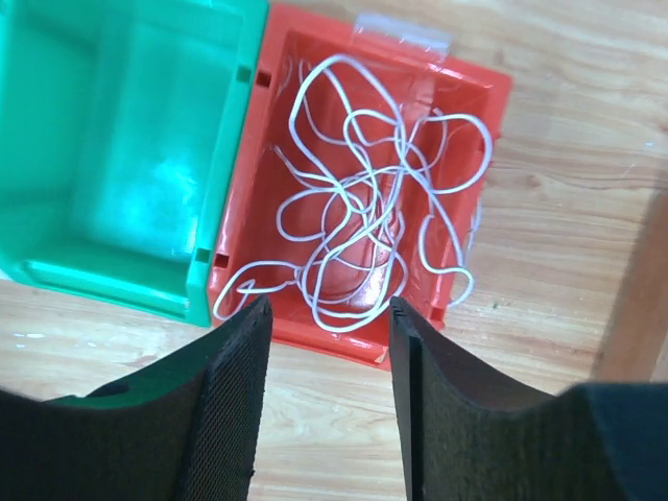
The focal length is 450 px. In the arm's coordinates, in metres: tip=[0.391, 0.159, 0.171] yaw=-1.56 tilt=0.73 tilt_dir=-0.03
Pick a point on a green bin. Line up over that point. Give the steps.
Green bin: pixel (115, 77)
Going straight down, the gripper lands at: (332, 246)
Error right in the picture ≈ -0.135 m
Error up in the picture ≈ 0.105 m
Picture right, in the arm's axes = (cos(yaw), sin(yaw)) = (cos(-1.56), sin(-1.56)) = (0.011, -1.000)
Picture up, in the arm's axes = (-sin(yaw), cos(yaw)) = (1.000, 0.011)
Move = error right × picture right + error up × picture up = -0.135 × (0.011, -1.000) + 0.105 × (1.000, 0.011) = (0.104, 0.136) m
New position = tip + move = (0.391, 0.159) + (0.104, 0.136) = (0.495, 0.295) m
Length of the move = √(0.104² + 0.136²) = 0.171 m
Lined up already (within 0.02 m)? 0.171 ≥ 0.02, so no
